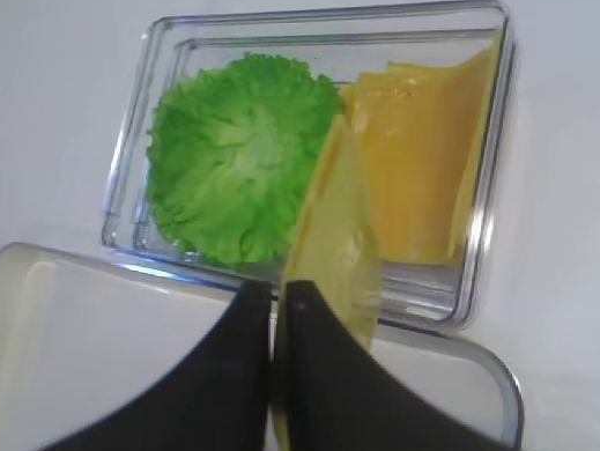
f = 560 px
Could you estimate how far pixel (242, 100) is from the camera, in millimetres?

The depth is 321 millimetres.

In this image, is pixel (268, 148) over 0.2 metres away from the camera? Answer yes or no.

Yes

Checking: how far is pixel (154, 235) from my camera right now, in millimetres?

323 millimetres.

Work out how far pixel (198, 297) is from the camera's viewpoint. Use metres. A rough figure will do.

0.35 metres.

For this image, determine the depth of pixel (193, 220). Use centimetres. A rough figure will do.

Its depth is about 31 centimetres.

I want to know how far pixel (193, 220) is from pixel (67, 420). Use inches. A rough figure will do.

Roughly 7 inches in a straight line.

